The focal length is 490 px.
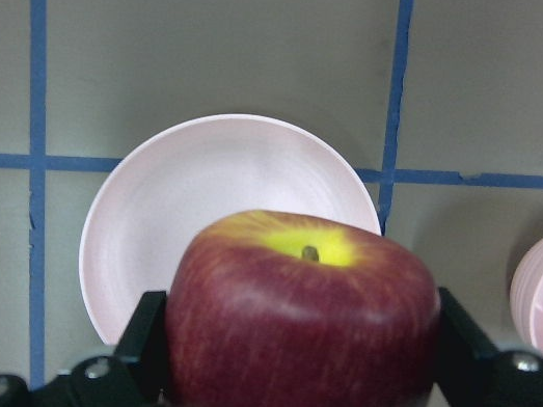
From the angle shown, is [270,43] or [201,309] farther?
[270,43]

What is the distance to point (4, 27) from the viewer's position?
29.8 cm

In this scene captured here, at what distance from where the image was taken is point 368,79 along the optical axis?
0.334 metres

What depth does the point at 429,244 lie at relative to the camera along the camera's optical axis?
0.361 meters

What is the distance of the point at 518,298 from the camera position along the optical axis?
0.341 m

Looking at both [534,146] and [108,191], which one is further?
[534,146]

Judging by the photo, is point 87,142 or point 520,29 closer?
point 87,142

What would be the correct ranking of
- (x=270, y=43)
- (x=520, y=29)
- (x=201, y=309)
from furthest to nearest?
(x=520, y=29), (x=270, y=43), (x=201, y=309)

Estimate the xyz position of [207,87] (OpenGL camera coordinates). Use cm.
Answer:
(-4.3, 7.7, -32.1)

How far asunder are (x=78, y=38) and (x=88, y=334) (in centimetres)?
20.0

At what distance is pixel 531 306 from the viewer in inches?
12.72

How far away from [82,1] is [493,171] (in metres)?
0.306

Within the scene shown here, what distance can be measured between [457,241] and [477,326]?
0.253 m

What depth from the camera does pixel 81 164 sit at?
0.318m

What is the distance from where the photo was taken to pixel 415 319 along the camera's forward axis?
0.368 feet

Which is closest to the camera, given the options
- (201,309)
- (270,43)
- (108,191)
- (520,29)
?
(201,309)

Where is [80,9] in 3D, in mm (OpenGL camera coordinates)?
(-121, 123, -302)

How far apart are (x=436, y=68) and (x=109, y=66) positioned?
0.727 feet

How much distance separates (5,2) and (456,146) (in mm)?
315

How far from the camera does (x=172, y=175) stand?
320 mm

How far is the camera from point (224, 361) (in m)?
0.107

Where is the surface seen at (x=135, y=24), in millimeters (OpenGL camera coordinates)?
(-88, 115, -308)

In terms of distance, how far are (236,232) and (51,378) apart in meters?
0.278
